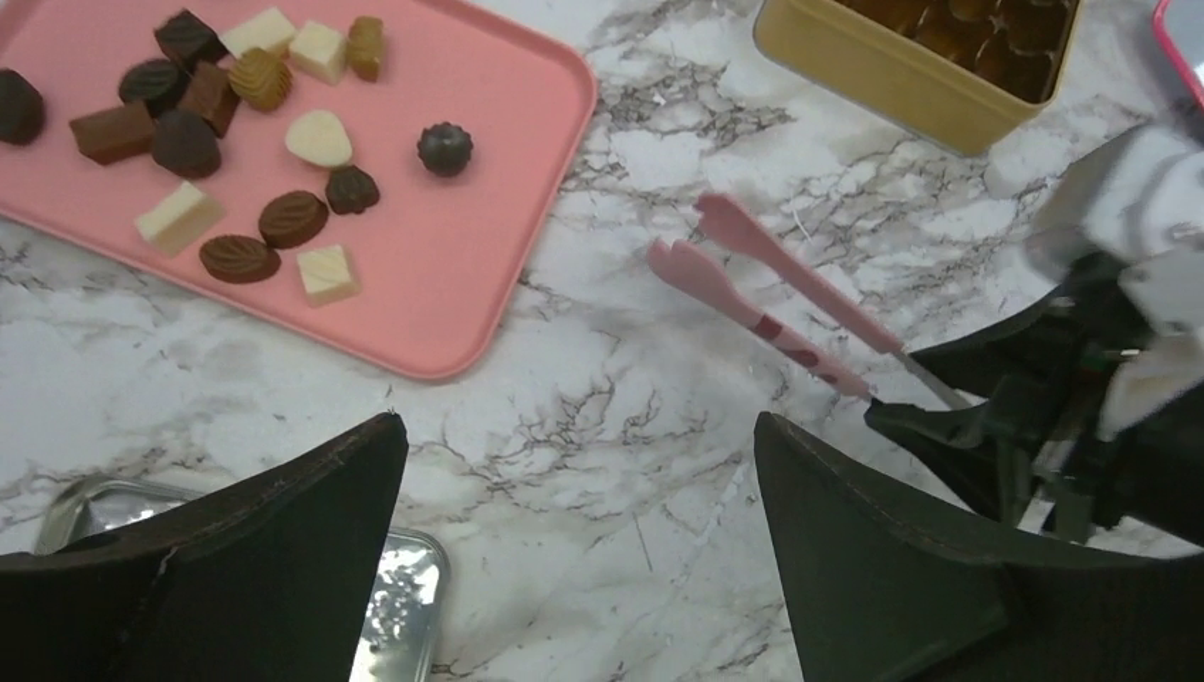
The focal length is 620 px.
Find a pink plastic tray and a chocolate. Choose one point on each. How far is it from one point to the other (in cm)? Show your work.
Pink plastic tray: pixel (479, 74), depth ~ 36.9 cm
Chocolate: pixel (294, 213), depth ~ 32.1 cm
Offset in the image plane ~ 12.8 cm
Depth offset = 36.9 - 32.1 = 4.8 cm
Total distance = sqrt(offset in the image plane**2 + depth offset**2) = sqrt(12.8**2 + 4.8**2) = 13.7 cm
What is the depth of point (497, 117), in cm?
36.5
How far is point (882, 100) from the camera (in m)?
0.40
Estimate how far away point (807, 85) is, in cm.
40.9
